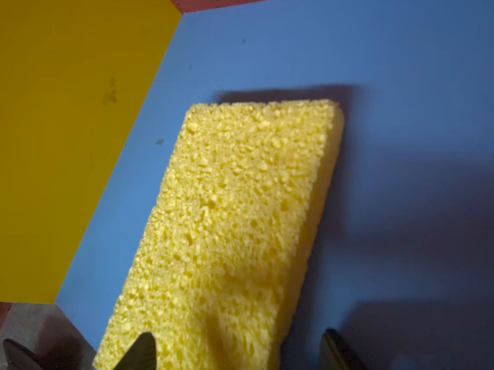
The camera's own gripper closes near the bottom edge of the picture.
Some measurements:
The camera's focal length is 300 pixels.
Is the yellow sponge inside 1.2 cm of the manipulator's finger tips? Write 1 for yes and 0 for no.
Answer: 0
